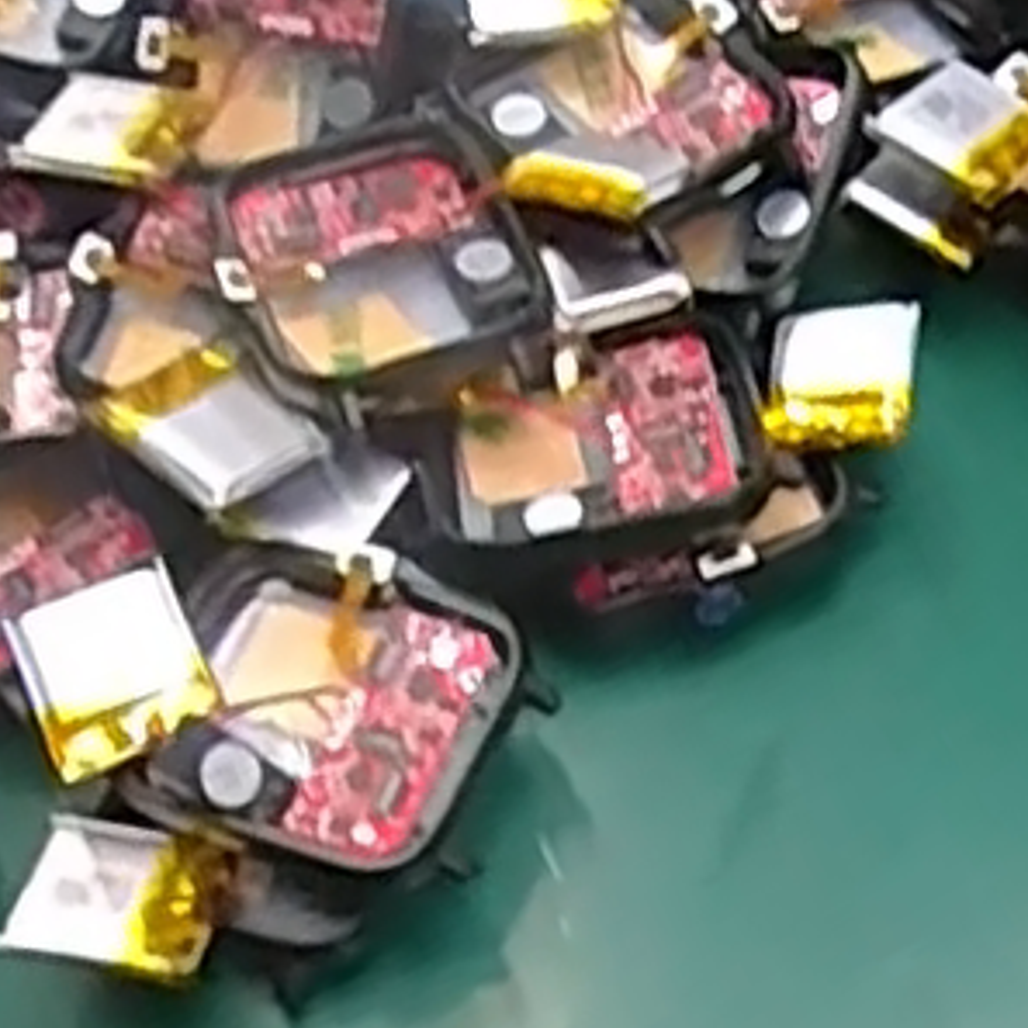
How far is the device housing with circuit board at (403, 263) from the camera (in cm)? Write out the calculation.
Endpoints: (212, 273), (545, 273)
True size ≈ 4.3 cm
Size in pixels = 545 − 212 = 333 px
Focal length ≈ 1960 px
Depth = focal length × true size / size in pixels = 1960 × 4.3 / 333 = 25.3 cm
